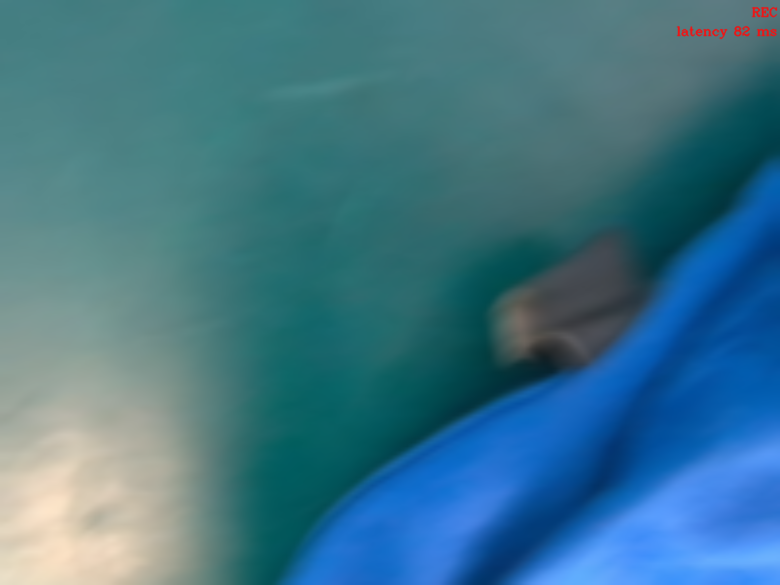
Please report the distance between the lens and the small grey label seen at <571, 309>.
7.7 centimetres

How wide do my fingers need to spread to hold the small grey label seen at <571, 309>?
1.4 centimetres

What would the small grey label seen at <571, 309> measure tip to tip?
2.1 centimetres

